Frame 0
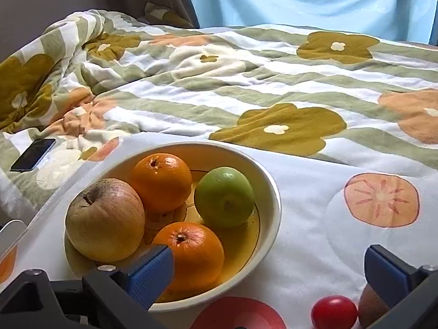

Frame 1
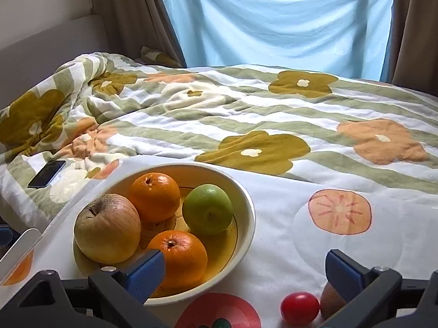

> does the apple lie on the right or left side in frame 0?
Left.
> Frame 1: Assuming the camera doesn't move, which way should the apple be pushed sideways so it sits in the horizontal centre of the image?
Right.
